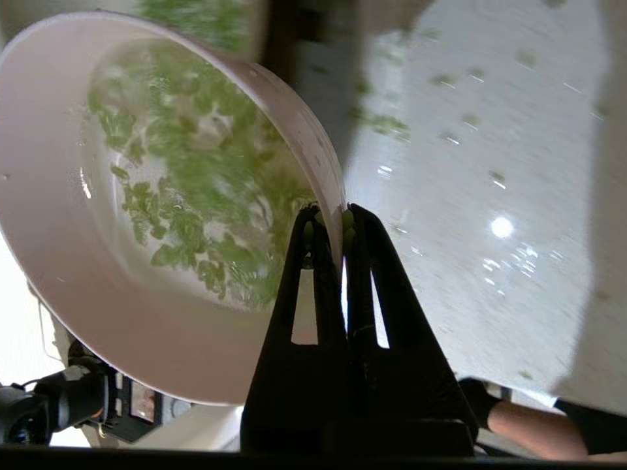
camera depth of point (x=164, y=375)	18 cm
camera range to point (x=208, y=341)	19 cm
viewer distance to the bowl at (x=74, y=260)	19 cm
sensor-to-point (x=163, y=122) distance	17 cm
